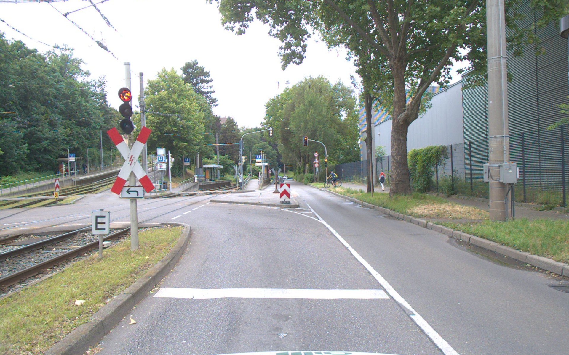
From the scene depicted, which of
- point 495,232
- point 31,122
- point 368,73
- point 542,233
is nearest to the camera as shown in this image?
point 542,233

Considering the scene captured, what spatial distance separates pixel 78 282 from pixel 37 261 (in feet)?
14.6

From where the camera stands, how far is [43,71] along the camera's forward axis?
224 feet

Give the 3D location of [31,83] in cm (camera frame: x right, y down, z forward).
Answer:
(-3618, -1218, 6724)

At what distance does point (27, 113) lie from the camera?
6559cm

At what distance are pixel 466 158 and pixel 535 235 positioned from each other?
1401 centimetres

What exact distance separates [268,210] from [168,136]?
42.5 m

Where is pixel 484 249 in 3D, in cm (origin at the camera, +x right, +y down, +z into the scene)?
(434, 159, 1061)

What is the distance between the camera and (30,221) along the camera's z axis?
19154mm

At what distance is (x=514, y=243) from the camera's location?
31.6 ft

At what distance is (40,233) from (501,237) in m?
12.7

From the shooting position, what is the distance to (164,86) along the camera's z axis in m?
60.1

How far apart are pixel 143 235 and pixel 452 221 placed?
8769 mm

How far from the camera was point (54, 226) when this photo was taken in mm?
16789

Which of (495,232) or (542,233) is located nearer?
(542,233)

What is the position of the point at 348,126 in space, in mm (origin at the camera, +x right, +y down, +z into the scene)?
(9679, -7462, 77769)

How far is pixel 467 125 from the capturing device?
1201 inches

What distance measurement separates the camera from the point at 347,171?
65.3m

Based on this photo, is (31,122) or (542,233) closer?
(542,233)

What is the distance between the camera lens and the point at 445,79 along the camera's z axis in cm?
2102

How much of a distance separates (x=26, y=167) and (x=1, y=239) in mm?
58292

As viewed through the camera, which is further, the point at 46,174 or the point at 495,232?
the point at 46,174

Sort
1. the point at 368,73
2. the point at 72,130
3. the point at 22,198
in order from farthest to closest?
the point at 72,130 > the point at 22,198 > the point at 368,73
